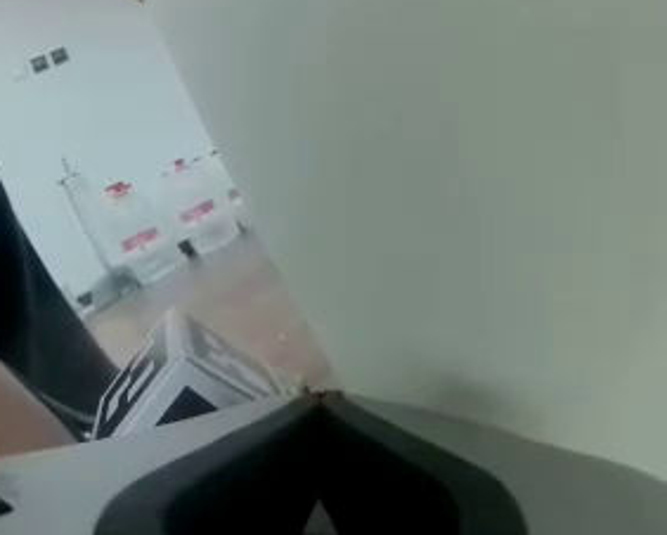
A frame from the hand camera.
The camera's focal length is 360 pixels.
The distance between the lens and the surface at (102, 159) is 5.9 feet.
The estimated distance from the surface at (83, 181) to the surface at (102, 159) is 0.5 feet.
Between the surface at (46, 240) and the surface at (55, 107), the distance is 2.6 feet.
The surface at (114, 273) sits 6.1 feet from the camera.
